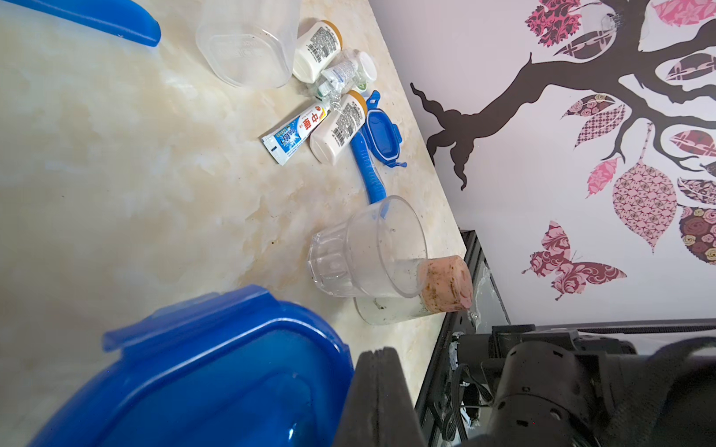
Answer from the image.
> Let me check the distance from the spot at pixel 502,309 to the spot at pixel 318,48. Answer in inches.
28.4 inches.
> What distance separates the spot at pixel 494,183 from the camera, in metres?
0.654 metres.
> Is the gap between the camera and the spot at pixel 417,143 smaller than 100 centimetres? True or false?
True.
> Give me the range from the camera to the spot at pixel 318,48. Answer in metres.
0.329 metres.
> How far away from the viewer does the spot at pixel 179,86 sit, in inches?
8.9 inches.
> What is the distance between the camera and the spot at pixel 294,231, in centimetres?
28.8 centimetres.
